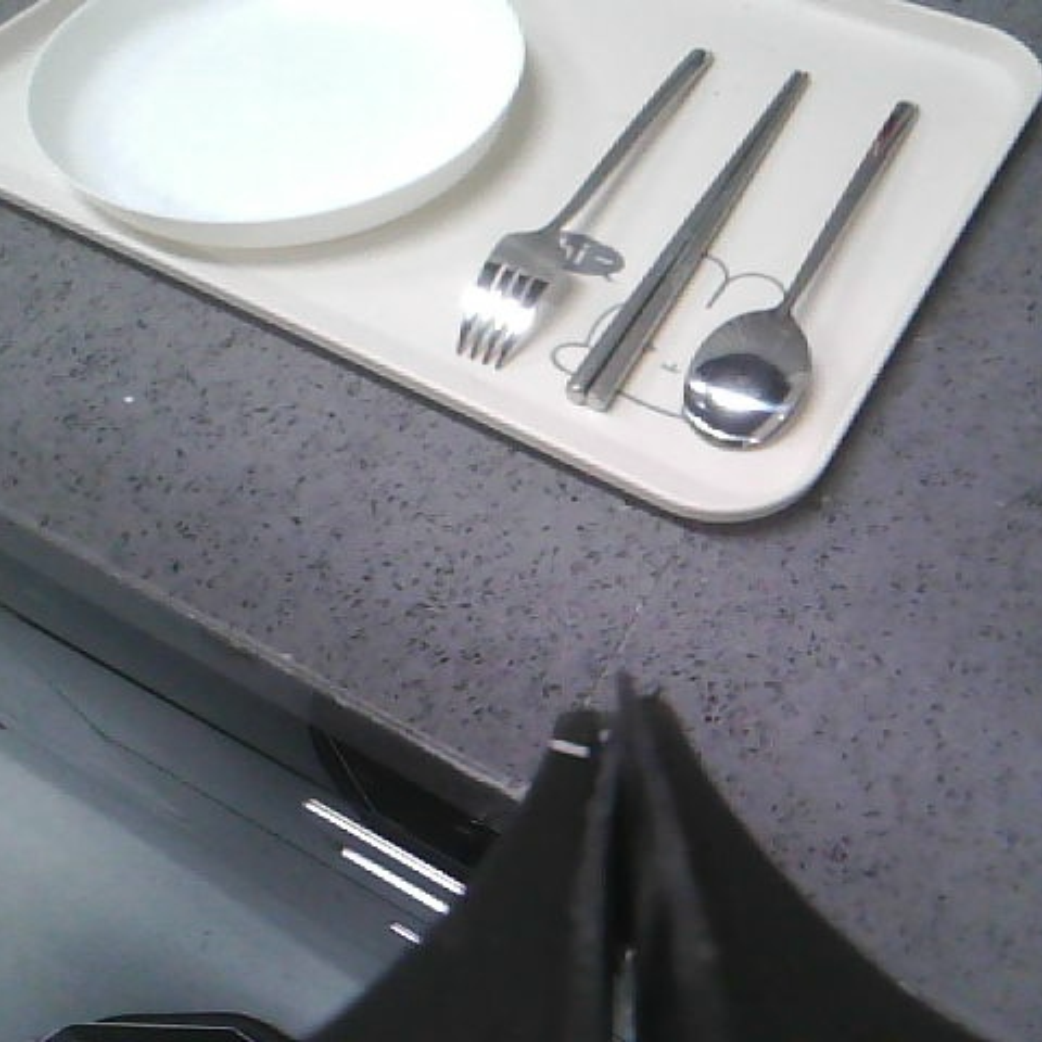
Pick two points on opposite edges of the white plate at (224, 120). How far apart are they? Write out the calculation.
Real size ≈ 17.1 cm
Edge pixels: (31, 122), (500, 122)
Size in the image = 500 - 31 = 469 px
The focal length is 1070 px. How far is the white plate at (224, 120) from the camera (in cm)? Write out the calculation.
Depth = focal length · real size / size in the image = 1070 · 17.1 / 469 = 39.0 cm
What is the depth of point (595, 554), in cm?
30.7
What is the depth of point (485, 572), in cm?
30.4
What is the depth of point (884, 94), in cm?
42.4
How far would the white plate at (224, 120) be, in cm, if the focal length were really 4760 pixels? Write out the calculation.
Depth = focal length · real size / size in the image = 4760 · 17.1 / 469 = 173.6 cm
